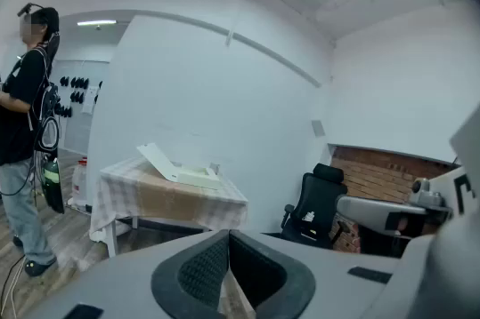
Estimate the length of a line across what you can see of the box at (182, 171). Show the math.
Actual size ≈ 48.4 cm
Endpoints: (138, 151), (217, 187)
Size in the image = sqrt((217 - 138)^2 + (187 - 151)^2) = 87 px
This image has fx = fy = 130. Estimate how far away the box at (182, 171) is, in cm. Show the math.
Distance from the camera = focal length * actual size / size in the image = 130 * 48.4 / 87 = 72.3 cm
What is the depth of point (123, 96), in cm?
95.8
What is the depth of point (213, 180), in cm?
77.2
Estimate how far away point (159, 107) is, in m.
1.064
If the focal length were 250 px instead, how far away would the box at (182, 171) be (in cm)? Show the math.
Distance from the camera = focal length * actual size / size in the image = 250 * 48.4 / 87 = 139.1 cm
